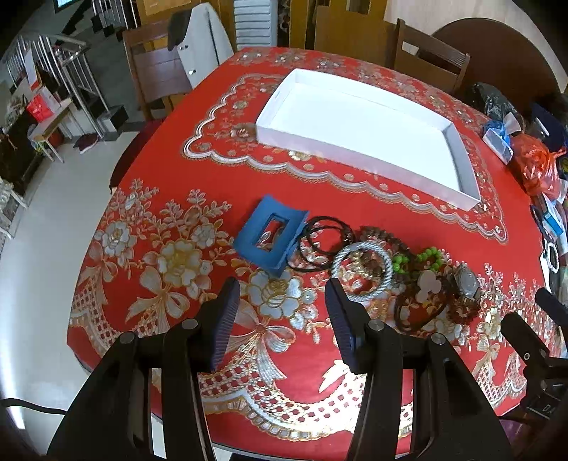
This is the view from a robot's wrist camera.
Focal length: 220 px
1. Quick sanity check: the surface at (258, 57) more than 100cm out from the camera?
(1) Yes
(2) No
(2)
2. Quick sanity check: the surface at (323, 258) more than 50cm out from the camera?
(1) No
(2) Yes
(1)
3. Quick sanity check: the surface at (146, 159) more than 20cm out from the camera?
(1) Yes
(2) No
(1)
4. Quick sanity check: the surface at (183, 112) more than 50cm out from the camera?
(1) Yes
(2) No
(2)
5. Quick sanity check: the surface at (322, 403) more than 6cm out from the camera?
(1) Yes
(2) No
(1)
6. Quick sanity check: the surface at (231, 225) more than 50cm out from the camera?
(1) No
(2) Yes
(1)
